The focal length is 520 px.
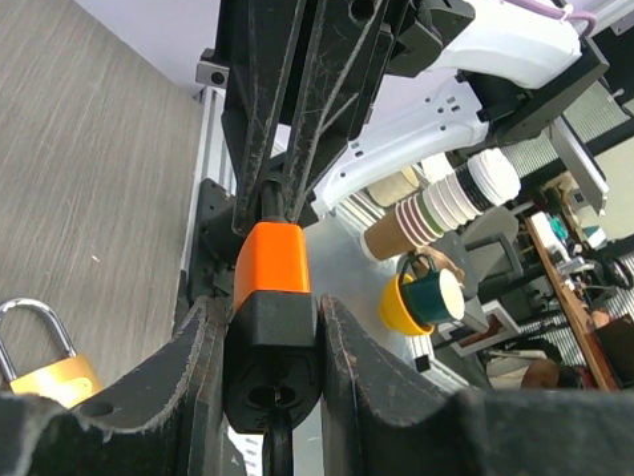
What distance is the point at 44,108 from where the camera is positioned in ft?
1.683

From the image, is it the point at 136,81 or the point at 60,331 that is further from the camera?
the point at 136,81

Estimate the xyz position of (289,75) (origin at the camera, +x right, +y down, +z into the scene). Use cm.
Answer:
(-1.0, -5.5, 17.7)

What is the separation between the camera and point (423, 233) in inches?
36.02

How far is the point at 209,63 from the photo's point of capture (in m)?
0.222

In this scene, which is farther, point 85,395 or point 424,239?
point 424,239

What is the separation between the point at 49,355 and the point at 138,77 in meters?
0.413

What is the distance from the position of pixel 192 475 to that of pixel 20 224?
1.413 feet

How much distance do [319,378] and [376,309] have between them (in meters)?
0.786

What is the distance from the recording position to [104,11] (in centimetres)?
68.2

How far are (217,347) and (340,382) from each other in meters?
0.027

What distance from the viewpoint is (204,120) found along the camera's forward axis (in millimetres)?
753

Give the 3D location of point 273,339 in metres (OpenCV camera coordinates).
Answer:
(-0.010, 0.022, 0.114)

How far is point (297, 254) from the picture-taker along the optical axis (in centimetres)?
13.4

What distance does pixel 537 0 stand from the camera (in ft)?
1.383

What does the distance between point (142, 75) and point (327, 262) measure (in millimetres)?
392

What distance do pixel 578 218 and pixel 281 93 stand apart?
5.032 meters

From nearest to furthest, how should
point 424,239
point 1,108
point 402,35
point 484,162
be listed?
1. point 402,35
2. point 1,108
3. point 484,162
4. point 424,239

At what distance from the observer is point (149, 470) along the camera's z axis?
50 millimetres

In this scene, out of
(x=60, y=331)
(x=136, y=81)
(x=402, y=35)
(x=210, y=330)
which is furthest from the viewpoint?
(x=136, y=81)

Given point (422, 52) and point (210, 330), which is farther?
point (422, 52)

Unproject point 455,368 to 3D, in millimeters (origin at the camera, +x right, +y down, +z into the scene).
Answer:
(875, 833, 3366)

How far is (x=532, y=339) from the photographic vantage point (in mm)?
3846
